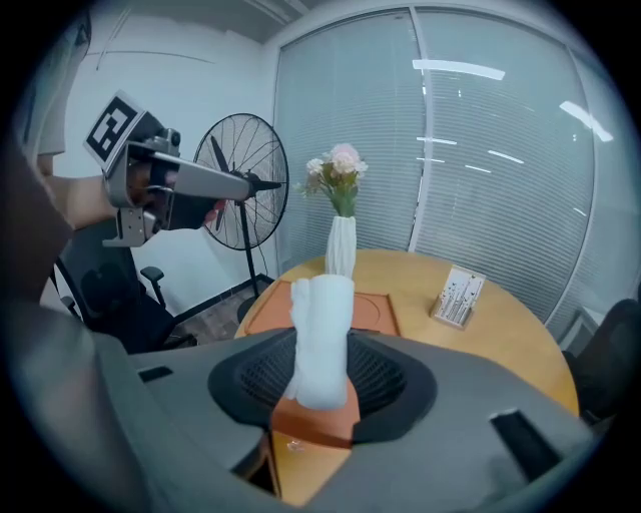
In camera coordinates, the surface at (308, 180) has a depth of 13.1 inches.
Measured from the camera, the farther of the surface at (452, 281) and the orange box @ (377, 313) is the surface at (452, 281).
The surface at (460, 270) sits 11.5 inches from the camera.
